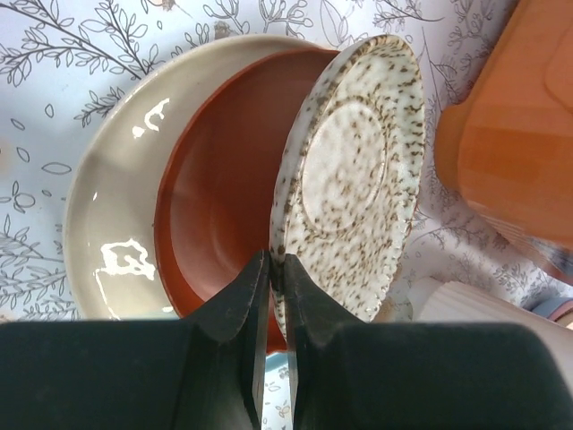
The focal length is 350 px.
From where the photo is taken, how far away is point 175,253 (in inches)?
7.00

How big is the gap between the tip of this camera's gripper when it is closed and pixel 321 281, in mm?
41

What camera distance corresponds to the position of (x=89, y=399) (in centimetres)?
3.0

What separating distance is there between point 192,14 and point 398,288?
0.264 metres

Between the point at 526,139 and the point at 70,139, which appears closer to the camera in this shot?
the point at 70,139

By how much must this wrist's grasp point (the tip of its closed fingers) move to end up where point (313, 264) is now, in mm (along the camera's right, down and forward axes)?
(18, 5, 24)

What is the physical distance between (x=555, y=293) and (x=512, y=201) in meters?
0.427

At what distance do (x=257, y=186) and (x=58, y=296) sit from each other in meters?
0.113

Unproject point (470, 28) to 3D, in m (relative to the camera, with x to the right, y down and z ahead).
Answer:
(0.139, -0.138, 0.253)

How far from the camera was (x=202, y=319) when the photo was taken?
0.079m

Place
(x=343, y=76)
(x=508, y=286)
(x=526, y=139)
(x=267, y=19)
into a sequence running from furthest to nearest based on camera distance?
(x=508, y=286) → (x=526, y=139) → (x=267, y=19) → (x=343, y=76)

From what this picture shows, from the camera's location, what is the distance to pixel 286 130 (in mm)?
188

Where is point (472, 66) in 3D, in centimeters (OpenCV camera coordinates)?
(14.8, -11.6, 26.7)

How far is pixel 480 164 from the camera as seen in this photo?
23.9 cm

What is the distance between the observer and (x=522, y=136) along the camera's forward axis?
0.211 metres

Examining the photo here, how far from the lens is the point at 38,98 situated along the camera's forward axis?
141 millimetres

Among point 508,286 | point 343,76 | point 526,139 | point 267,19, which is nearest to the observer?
point 343,76

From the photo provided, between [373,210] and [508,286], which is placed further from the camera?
[508,286]

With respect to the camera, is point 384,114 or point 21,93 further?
point 384,114

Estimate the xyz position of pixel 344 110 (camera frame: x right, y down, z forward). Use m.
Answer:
(0.028, -0.047, 0.152)

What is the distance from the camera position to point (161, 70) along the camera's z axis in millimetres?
147

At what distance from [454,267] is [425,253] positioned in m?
0.058

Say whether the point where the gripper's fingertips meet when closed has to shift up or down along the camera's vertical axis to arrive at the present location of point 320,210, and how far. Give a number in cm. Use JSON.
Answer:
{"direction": "up", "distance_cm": 2.1}

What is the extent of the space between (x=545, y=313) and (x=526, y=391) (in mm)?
592

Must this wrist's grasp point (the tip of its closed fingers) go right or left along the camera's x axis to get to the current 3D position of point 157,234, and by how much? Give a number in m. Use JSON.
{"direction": "left", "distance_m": 0.054}

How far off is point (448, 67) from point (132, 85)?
220 millimetres

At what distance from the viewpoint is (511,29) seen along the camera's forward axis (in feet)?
0.790
